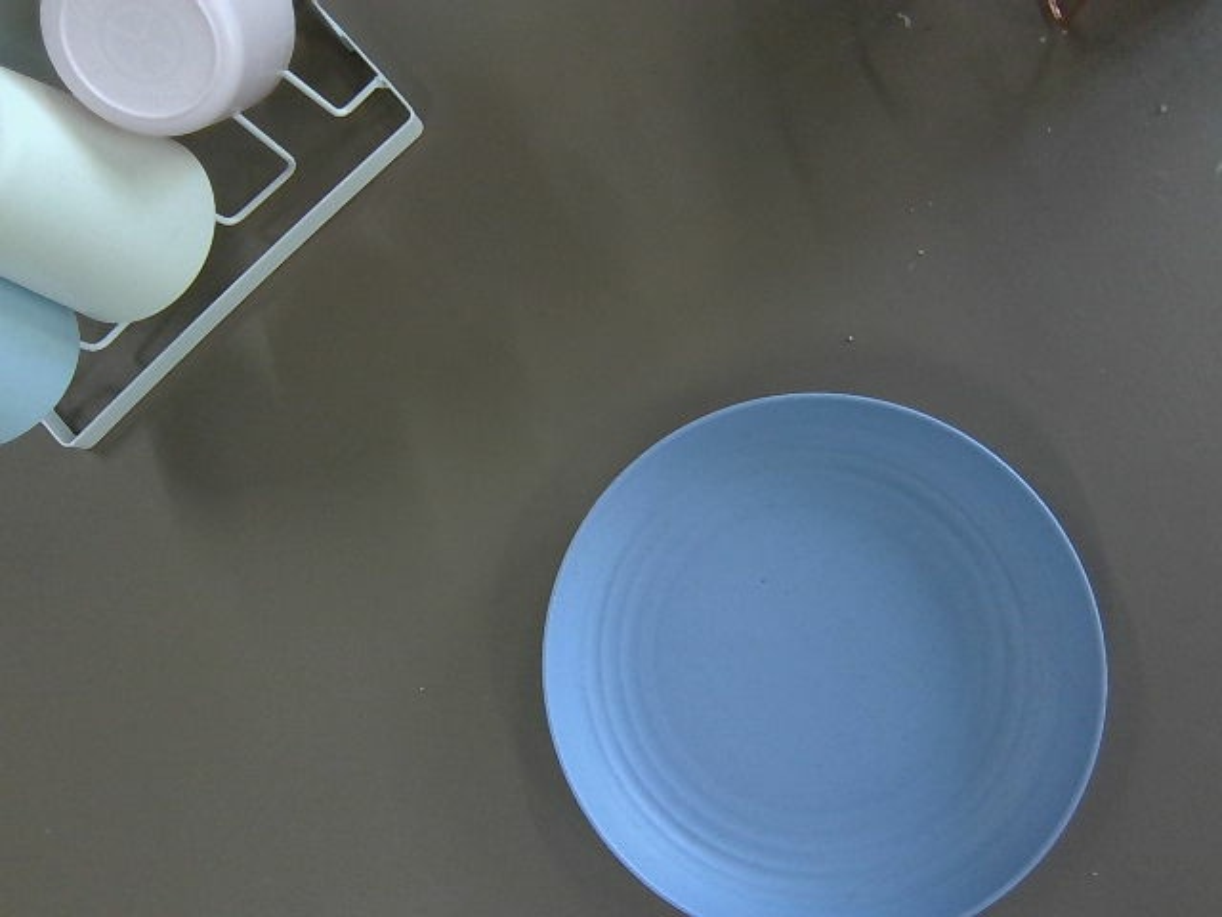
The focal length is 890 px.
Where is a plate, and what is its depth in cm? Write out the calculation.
Position in the image: (825, 663)
Opposite edges: (545, 655), (1104, 655)
Size in the image = 1104 - 545 = 559 px
Actual size ~ 23.0 cm
Depth = focal length * actual size / size in the image = 890 * 23.0 / 559 = 36.6 cm
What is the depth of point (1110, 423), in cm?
38.1
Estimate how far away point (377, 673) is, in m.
0.408
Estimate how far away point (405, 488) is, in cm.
41.2
